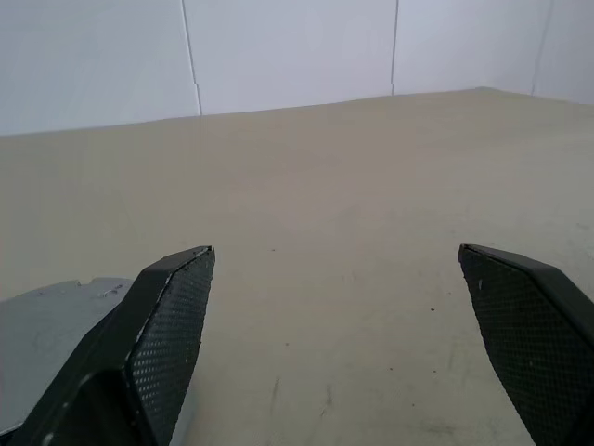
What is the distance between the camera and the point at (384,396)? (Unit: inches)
approx. 5.4 in
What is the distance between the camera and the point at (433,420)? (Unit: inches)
approx. 5.0 in
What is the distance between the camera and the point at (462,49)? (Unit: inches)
approx. 30.5 in
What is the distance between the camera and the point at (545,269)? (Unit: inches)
approx. 2.9 in
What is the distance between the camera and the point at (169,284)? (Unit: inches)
approx. 2.9 in
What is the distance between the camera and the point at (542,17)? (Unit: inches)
approx. 31.4 in
